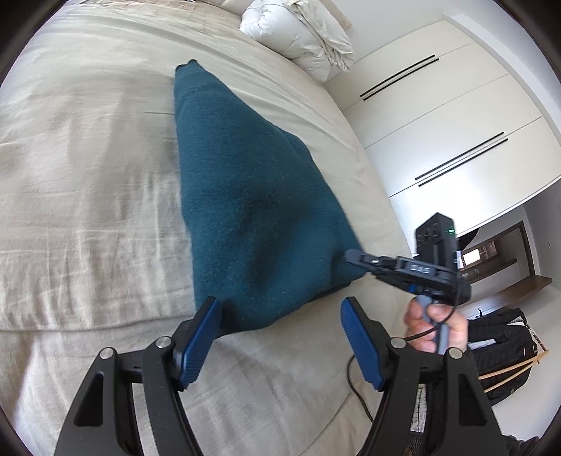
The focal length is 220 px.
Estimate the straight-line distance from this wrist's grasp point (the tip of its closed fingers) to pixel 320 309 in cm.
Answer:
14.9

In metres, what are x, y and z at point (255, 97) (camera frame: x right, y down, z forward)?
(-0.052, -0.296, 0.370)

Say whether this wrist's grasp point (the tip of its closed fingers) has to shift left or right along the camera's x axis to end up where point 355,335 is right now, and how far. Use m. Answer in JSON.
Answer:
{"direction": "right", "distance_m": 0.036}

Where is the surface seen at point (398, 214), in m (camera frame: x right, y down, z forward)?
(0.924, -0.207, 1.502)

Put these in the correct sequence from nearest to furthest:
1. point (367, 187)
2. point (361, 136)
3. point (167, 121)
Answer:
point (167, 121) < point (367, 187) < point (361, 136)

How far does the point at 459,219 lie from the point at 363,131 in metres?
1.12

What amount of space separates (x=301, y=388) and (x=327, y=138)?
62.4cm

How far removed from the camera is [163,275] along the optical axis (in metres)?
0.14

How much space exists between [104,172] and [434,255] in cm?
33.8

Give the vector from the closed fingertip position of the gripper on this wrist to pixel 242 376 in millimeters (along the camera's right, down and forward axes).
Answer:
(-32, 79, 22)

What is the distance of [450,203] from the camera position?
1191 mm

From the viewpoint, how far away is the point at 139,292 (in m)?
0.12

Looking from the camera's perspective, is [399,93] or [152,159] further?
[399,93]

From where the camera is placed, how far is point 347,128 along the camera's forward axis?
3.070 ft

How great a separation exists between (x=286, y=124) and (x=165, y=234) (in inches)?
14.51

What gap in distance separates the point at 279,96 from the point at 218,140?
42.9 cm

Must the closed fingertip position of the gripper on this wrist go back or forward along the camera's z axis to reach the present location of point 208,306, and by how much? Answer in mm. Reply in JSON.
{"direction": "back", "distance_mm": 24}

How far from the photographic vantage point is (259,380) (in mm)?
161

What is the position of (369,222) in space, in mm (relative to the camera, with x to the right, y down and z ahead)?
(241, -51, 545)

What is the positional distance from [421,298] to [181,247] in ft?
0.84

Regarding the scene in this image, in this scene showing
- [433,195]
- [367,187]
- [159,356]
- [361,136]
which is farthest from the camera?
[361,136]

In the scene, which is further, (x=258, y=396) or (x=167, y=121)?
(x=167, y=121)

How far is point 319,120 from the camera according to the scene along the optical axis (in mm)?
625

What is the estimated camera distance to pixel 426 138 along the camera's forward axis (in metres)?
1.26

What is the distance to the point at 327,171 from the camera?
18.55 inches

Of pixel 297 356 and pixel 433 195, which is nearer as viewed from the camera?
pixel 297 356

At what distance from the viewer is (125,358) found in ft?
0.20
